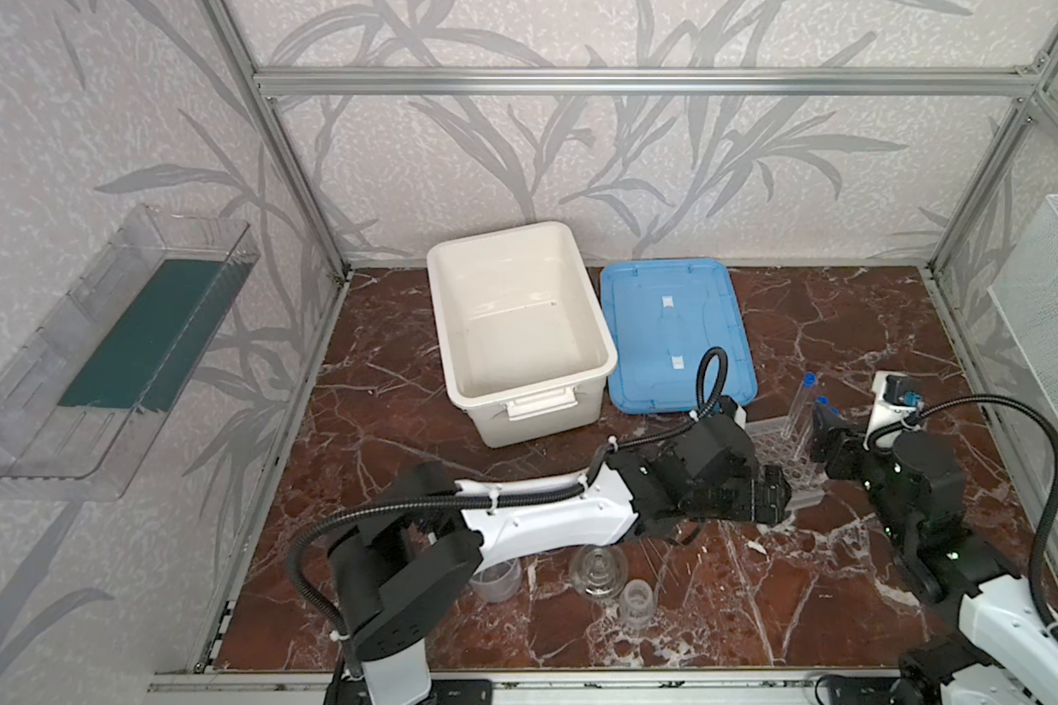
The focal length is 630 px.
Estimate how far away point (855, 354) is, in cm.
110.9
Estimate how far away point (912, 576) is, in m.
0.61
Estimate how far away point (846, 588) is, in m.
0.85
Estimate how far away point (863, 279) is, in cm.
122.6
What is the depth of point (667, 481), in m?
0.65
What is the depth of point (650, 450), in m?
0.68
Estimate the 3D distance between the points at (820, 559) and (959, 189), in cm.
72.5
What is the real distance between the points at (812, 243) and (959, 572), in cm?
77.7
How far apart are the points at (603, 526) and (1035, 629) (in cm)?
37.2
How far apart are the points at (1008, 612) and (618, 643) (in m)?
0.45
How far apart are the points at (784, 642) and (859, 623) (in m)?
0.10
